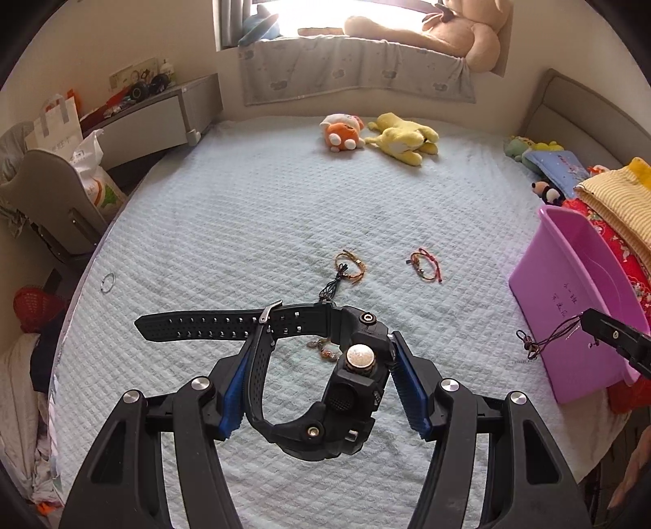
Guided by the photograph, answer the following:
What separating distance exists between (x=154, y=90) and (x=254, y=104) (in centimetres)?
47.9

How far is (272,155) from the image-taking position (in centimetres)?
70.9

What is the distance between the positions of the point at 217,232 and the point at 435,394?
0.516 metres

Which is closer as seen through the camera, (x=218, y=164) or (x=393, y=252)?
(x=393, y=252)

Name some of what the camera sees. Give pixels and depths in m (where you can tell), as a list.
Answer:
- black watch (350, 391): 0.069 m
- bedside cabinet (150, 117): 0.549 m
- grey chair (49, 195)
- strap (211, 326): 0.112 m

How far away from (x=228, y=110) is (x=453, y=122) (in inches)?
45.64

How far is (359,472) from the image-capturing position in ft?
0.784

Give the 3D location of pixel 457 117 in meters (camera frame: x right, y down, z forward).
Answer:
(0.711, -0.834, 1.019)

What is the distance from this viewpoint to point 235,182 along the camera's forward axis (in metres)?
0.608

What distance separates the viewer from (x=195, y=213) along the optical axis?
0.530 metres

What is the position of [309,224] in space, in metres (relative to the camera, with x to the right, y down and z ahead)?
(-0.034, -0.098, 0.505)

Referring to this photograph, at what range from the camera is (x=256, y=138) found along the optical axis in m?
0.807

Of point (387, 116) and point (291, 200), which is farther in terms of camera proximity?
point (387, 116)

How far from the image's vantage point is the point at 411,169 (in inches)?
26.81

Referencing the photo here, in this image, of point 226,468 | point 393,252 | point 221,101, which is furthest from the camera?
point 221,101

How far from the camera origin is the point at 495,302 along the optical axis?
39.9cm

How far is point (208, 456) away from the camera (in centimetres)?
4.5
